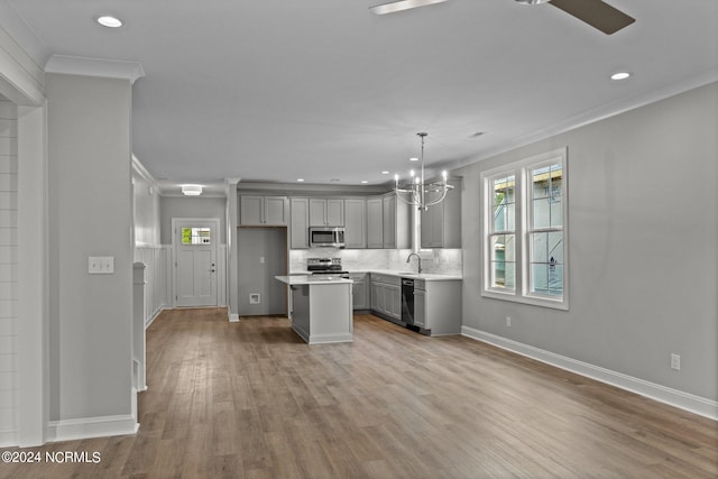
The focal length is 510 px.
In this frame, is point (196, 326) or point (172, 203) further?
point (172, 203)

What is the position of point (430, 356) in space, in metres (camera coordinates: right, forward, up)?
(0.84, 5.98, -1.38)

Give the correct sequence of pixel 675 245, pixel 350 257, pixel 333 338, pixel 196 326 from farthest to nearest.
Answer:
1. pixel 350 257
2. pixel 196 326
3. pixel 333 338
4. pixel 675 245

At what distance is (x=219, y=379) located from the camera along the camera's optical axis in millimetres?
5008

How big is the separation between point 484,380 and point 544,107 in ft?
8.65

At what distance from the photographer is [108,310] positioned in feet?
11.6

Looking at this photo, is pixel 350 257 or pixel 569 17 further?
pixel 350 257

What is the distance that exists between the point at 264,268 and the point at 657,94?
752 centimetres

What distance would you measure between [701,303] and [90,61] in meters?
4.82

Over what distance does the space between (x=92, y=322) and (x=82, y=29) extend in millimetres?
1903

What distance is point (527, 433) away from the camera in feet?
11.4

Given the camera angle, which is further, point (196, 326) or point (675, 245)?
point (196, 326)

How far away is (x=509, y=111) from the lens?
4809 millimetres

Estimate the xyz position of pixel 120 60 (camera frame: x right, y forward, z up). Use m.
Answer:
(-1.64, 3.47, 1.23)

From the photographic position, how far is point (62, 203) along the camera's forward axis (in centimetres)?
348

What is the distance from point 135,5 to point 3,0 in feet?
2.18

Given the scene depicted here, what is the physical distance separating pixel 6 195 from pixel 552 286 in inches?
201

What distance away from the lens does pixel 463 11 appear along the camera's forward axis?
2.80m

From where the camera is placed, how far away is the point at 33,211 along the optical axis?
3355 millimetres

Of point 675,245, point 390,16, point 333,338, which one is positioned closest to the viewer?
point 390,16

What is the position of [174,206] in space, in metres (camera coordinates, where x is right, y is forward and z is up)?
(-4.05, 11.09, 0.71)

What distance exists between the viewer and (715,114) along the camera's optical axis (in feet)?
12.5

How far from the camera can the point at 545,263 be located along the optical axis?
571 centimetres
